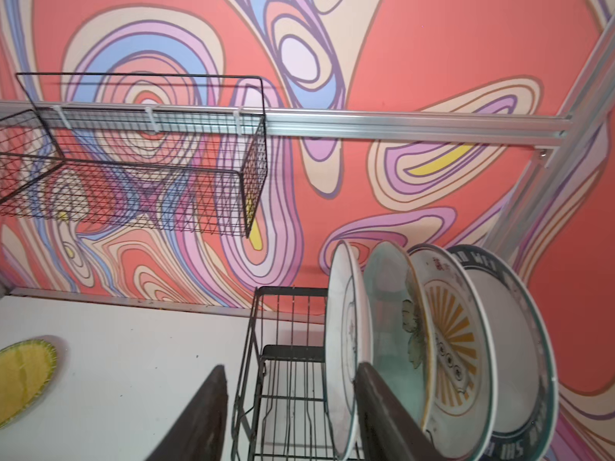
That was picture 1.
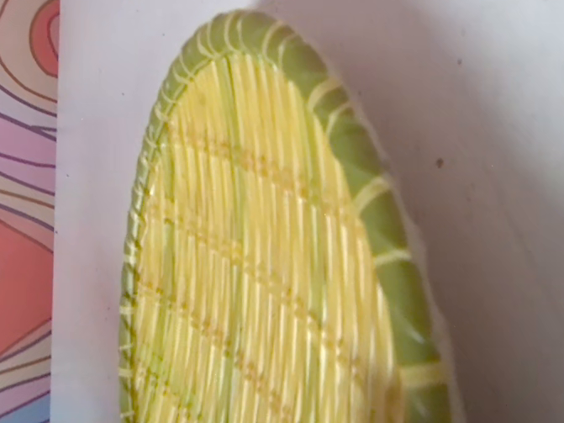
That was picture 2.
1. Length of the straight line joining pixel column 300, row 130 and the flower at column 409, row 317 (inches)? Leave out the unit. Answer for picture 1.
10.8
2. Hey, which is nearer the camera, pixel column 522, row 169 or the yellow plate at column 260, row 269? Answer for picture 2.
pixel column 522, row 169
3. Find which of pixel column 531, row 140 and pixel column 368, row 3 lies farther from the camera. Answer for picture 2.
pixel column 368, row 3
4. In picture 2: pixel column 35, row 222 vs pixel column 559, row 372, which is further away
pixel column 35, row 222
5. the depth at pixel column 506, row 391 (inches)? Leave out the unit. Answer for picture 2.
3.6
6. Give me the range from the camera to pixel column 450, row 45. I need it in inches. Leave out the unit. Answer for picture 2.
3.9
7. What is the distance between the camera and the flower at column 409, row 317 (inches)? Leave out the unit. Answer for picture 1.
10.4
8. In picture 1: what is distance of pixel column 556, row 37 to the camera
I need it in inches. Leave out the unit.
13.4
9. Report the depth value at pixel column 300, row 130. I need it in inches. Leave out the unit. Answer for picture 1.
15.2
